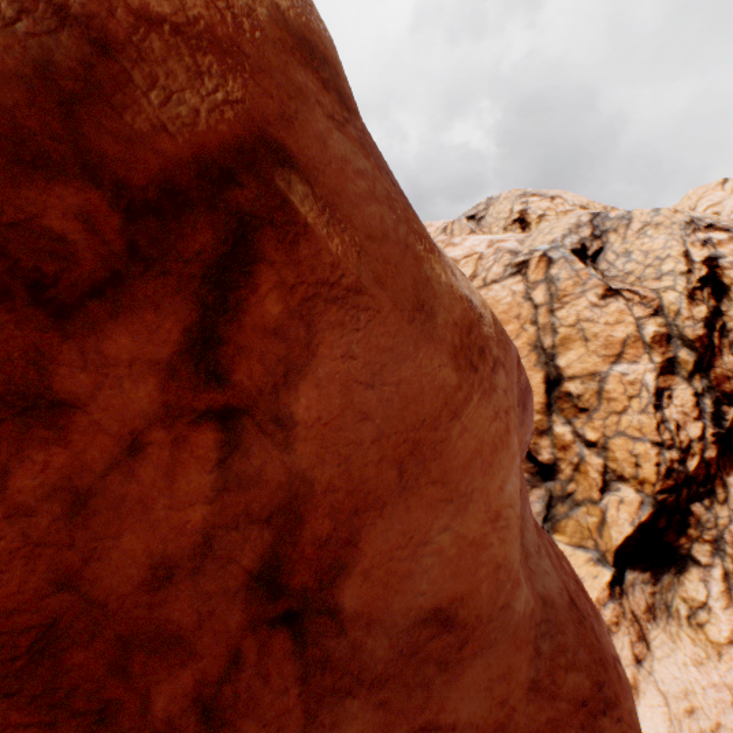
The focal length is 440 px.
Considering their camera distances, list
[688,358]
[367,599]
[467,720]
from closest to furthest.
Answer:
[367,599], [467,720], [688,358]

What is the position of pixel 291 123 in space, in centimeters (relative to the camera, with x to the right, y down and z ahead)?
(-47, -154, 270)

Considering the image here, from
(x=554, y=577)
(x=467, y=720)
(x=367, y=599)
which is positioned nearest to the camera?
(x=367, y=599)

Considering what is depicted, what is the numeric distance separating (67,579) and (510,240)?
1094 inches

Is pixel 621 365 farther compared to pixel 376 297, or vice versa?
pixel 621 365

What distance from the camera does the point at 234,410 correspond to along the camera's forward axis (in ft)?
8.36

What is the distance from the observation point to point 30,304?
6.54 ft

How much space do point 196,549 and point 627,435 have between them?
21.5m

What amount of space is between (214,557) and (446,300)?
2.54 m

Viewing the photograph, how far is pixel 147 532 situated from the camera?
2.42 m

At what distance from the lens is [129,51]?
6.95 ft

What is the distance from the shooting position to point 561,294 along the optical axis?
2220 cm

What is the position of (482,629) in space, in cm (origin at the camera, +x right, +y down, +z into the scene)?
(102, 233, 400)

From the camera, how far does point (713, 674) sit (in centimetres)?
1711

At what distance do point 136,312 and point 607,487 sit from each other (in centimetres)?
2223

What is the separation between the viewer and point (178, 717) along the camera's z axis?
8.12 feet

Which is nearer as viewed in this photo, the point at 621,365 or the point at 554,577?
the point at 554,577

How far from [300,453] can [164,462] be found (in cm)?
81

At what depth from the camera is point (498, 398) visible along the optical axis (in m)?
4.07

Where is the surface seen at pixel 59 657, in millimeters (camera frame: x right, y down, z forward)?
(-1607, 1516, 2263)

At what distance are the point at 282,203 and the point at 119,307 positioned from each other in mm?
1059

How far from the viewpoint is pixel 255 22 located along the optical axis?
262cm

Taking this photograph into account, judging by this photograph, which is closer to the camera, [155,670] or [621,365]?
[155,670]
